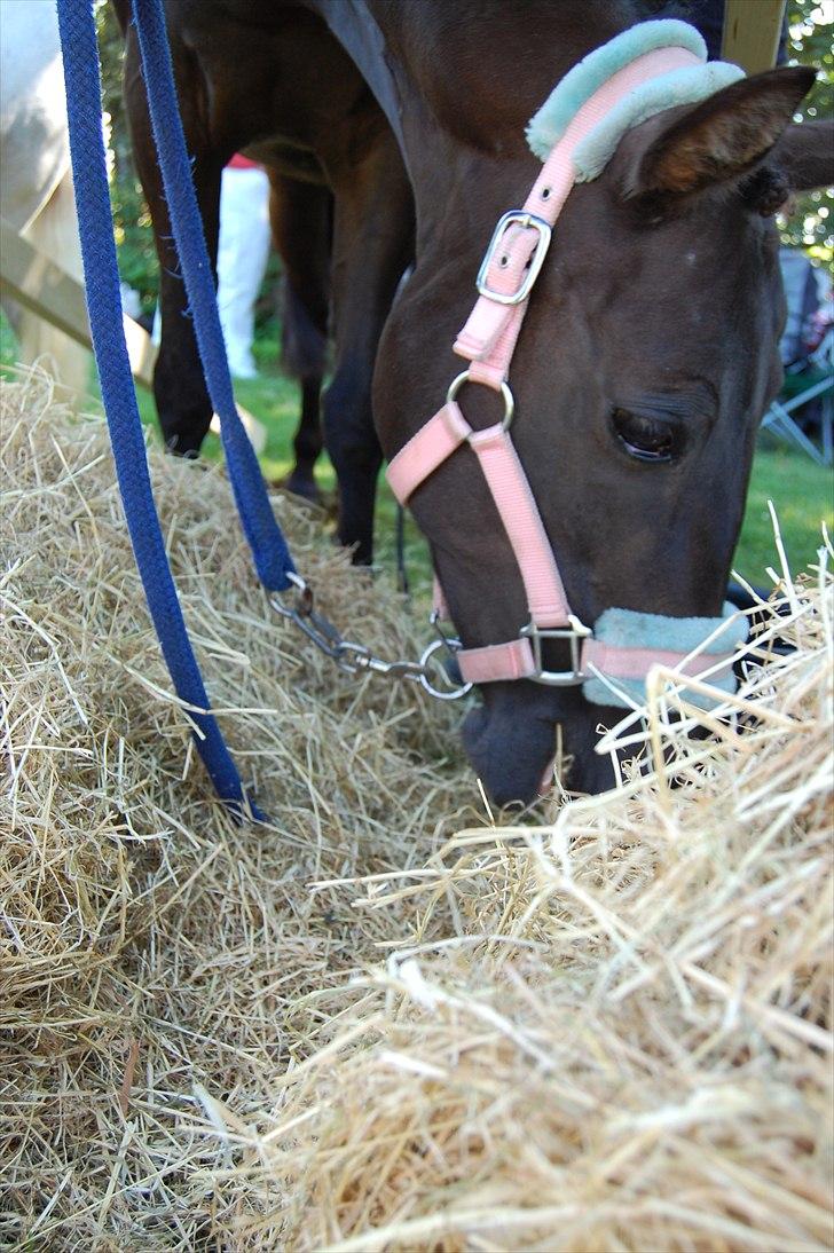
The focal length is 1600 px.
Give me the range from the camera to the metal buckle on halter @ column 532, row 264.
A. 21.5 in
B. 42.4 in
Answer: B.
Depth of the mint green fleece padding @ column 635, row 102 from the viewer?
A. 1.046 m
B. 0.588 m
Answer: A.
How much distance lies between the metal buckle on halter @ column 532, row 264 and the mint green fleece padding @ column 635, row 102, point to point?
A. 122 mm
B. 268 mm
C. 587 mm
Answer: A.
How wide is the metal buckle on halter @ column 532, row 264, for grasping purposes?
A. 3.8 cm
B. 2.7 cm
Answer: A.
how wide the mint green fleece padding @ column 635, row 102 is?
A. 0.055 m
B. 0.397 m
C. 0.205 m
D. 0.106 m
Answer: A.
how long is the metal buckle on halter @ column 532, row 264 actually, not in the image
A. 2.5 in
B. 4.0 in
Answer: A.
